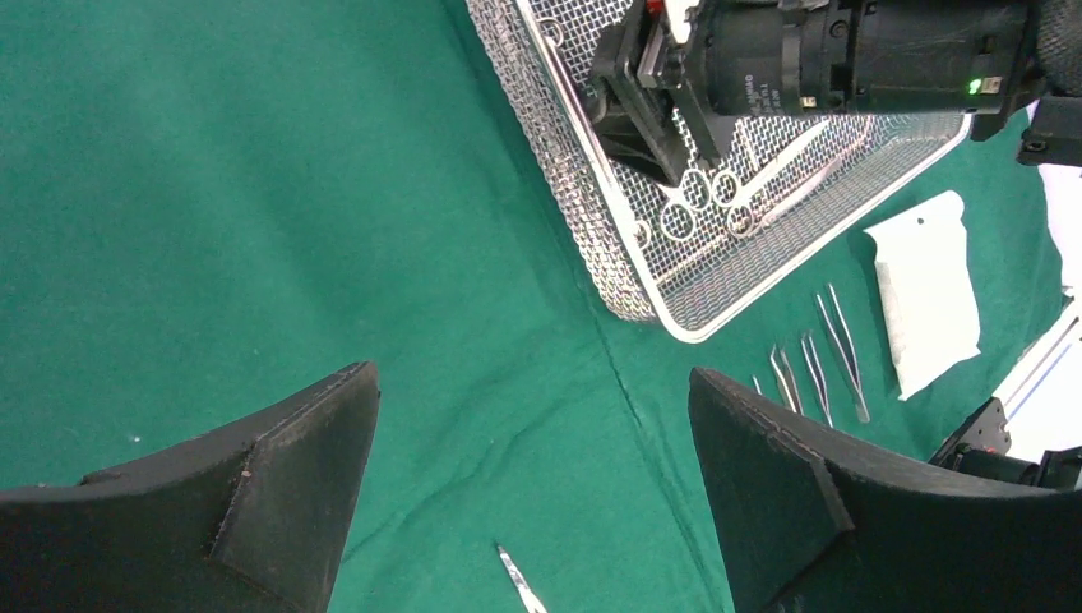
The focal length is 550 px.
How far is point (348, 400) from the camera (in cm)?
12.7
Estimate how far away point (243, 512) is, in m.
0.08
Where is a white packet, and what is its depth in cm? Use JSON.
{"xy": [921, 271], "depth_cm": 47.6}
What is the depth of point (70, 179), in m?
0.24
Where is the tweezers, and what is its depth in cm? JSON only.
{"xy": [846, 351], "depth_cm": 47.9}
